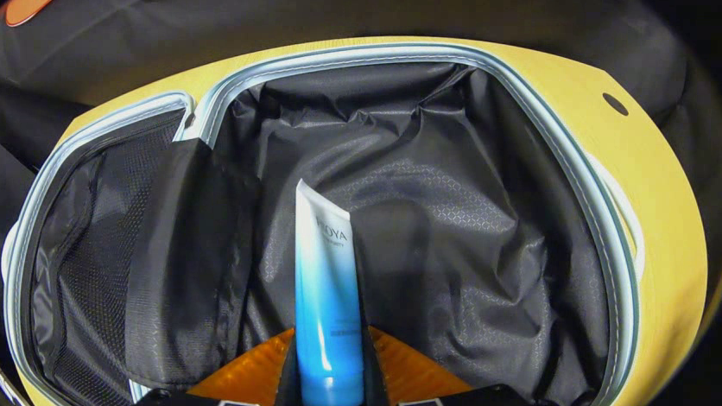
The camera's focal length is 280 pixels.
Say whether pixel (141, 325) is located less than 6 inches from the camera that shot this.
Yep
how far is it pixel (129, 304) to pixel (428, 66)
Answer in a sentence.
I get 10.4 inches.
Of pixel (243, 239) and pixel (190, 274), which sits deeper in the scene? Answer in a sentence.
The farther one is pixel (243, 239).
